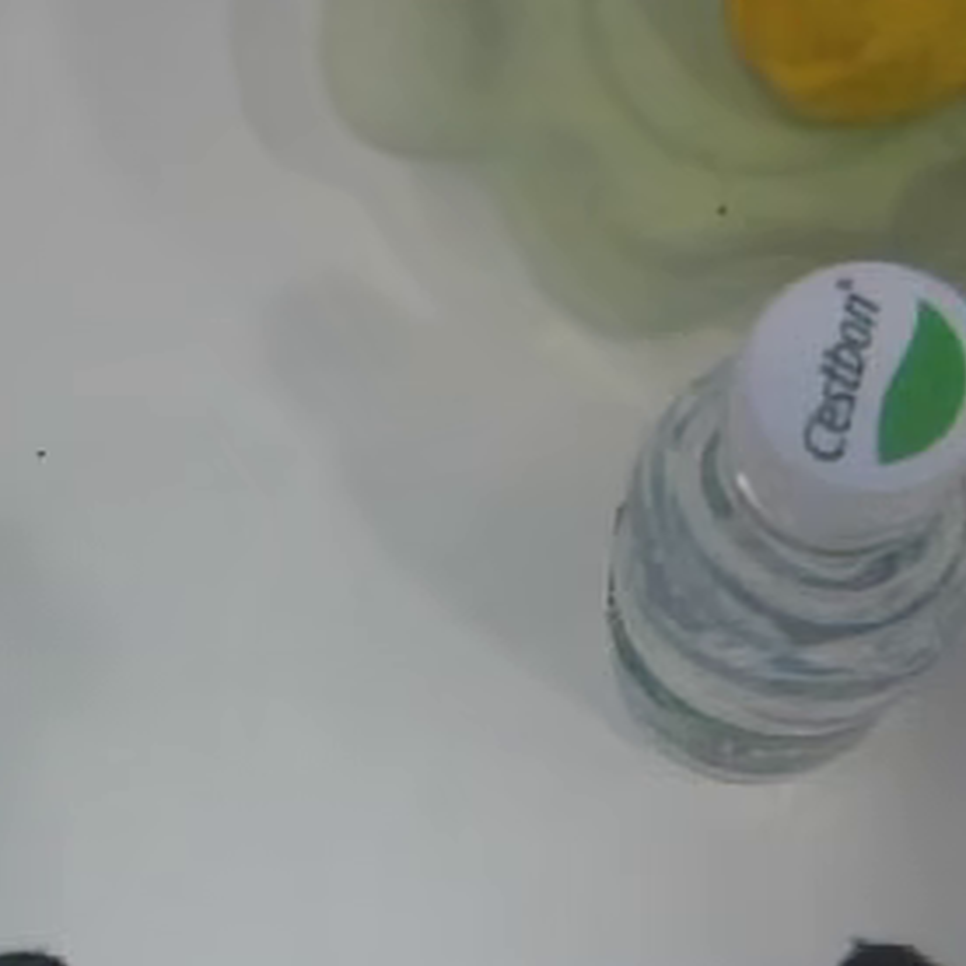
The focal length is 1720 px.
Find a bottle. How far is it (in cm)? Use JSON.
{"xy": [803, 526], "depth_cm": 22.2}
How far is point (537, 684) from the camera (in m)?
0.387
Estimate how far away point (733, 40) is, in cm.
39.0
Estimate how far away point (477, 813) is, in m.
0.382
